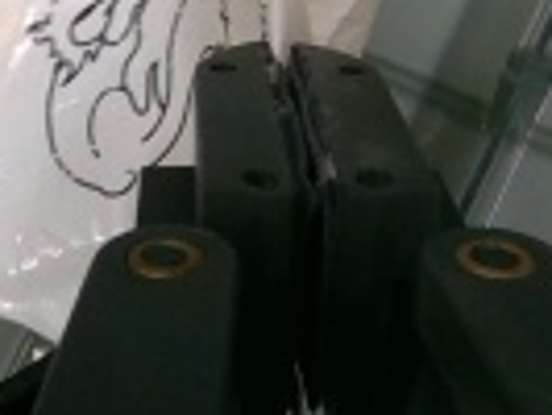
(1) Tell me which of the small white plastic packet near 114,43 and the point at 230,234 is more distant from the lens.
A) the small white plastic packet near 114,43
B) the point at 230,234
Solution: A
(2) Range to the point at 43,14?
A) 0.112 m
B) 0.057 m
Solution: A
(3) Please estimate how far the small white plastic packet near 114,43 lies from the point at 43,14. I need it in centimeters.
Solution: 1.2 cm
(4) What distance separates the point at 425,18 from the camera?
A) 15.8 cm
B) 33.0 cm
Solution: A
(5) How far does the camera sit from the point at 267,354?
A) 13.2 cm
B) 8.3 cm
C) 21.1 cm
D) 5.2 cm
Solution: B
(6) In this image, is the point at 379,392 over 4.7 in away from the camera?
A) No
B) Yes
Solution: A
